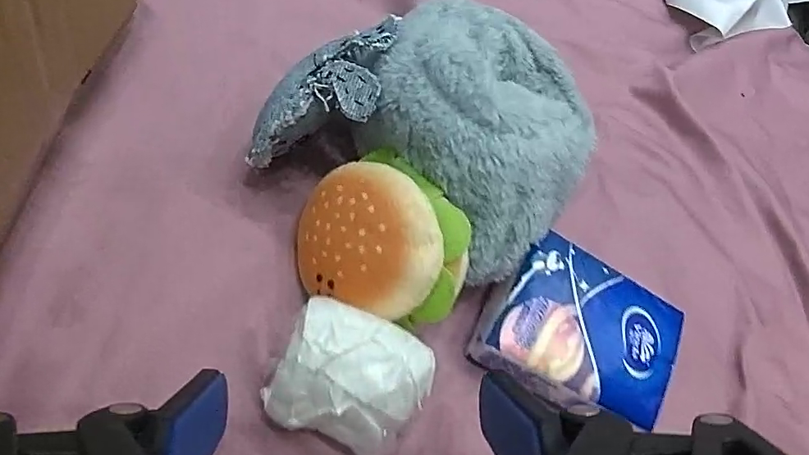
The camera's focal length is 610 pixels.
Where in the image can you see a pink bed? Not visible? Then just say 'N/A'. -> (x=733, y=181)
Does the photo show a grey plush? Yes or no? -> yes
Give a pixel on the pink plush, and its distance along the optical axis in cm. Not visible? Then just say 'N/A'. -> N/A
